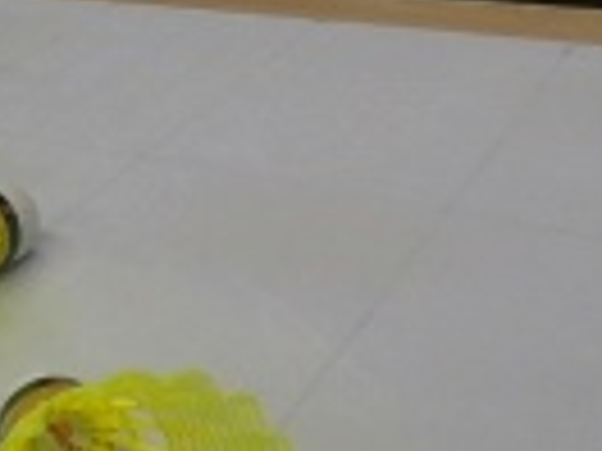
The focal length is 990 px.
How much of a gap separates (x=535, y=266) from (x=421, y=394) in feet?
0.218

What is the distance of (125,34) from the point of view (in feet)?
1.605

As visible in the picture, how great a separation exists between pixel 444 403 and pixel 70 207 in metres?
0.160

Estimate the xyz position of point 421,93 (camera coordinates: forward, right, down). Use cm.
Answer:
(40.1, 4.7, -5.1)

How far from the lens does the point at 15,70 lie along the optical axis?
460 mm

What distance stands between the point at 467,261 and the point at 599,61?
15.9 centimetres

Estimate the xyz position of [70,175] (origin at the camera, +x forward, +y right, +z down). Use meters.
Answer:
(0.362, -0.084, -0.018)

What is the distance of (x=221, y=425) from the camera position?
184 mm

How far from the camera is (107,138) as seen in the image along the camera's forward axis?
1.272ft

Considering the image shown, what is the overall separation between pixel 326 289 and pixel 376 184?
6.5 cm

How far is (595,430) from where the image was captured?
0.756 ft

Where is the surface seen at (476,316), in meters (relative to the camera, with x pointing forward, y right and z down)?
(0.272, 0.047, 0.025)

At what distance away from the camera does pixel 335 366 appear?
25.6cm

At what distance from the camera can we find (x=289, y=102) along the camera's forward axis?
1.320 ft

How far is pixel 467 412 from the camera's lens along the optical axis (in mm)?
238

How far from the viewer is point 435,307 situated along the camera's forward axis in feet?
0.906

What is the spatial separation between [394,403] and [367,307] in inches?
1.62
